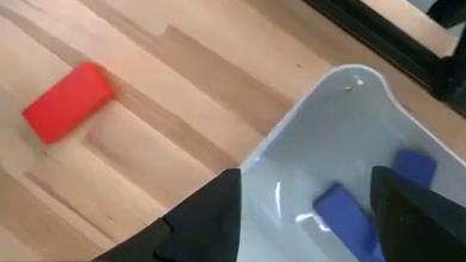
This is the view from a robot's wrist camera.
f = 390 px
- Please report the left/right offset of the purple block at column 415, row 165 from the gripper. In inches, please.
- 3.6 inches to the right
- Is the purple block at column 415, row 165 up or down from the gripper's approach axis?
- Down
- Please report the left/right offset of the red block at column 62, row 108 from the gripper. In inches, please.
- 6.5 inches to the left
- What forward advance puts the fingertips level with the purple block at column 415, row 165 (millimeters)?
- About 152 millimeters
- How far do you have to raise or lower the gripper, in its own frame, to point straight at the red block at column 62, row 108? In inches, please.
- 1.4 inches down
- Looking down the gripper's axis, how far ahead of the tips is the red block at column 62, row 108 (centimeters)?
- About 16.8 centimeters
